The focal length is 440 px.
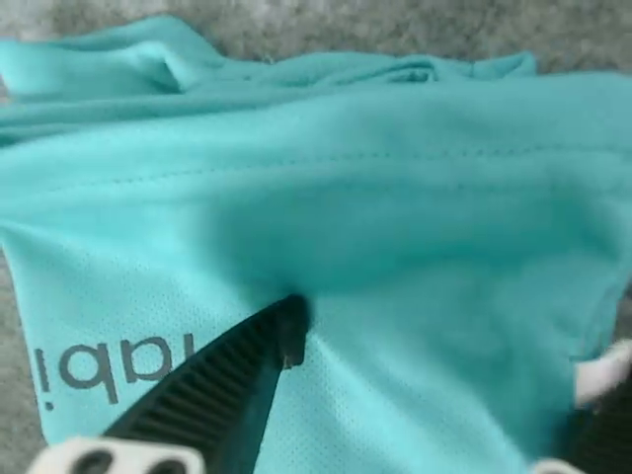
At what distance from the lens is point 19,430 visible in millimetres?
146

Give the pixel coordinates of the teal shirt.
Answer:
[395, 217]

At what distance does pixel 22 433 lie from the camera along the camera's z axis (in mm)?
146

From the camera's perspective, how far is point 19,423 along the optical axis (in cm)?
14.5

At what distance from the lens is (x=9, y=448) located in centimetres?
14.9

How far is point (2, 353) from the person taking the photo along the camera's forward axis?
5.48 inches

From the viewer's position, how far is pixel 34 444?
14.6 centimetres

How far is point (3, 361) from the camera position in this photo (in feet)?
0.459

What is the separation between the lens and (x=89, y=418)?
127 millimetres
